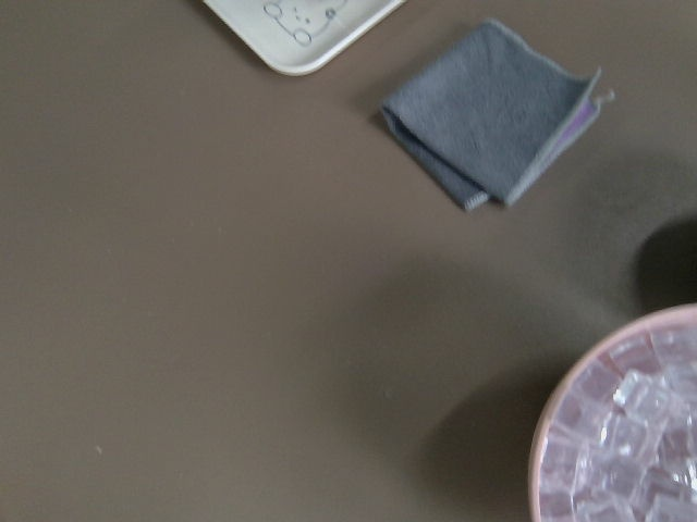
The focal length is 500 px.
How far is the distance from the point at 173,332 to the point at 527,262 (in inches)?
10.68

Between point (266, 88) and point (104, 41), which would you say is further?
point (104, 41)

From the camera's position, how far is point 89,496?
1.157 feet

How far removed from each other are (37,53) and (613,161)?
1.685 feet

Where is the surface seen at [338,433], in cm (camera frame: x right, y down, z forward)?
(-0.8, 12.2, 35.3)

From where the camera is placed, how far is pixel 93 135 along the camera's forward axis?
43.5 centimetres

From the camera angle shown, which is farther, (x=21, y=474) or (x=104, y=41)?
(x=104, y=41)

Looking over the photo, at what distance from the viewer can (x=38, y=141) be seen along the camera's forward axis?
1.435 ft

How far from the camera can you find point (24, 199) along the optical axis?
42.2cm

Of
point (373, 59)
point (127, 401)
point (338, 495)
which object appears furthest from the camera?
point (373, 59)

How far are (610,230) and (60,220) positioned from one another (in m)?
0.435

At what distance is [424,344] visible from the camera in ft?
1.199

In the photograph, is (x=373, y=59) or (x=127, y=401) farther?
(x=373, y=59)

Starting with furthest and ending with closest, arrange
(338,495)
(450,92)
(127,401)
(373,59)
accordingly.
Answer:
(373,59), (450,92), (127,401), (338,495)

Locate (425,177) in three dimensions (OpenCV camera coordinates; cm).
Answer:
(6.0, -6.5, 40.1)

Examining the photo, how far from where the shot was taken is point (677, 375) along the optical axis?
28.4 cm

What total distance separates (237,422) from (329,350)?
82 millimetres

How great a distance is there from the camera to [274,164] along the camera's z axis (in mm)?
413

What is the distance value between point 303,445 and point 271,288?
0.380ft

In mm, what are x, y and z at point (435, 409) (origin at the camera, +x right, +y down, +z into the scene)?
(60, 105, 352)

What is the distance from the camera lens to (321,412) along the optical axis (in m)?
0.358

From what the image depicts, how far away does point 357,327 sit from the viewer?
0.373 meters

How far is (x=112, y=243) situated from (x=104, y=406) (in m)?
0.127
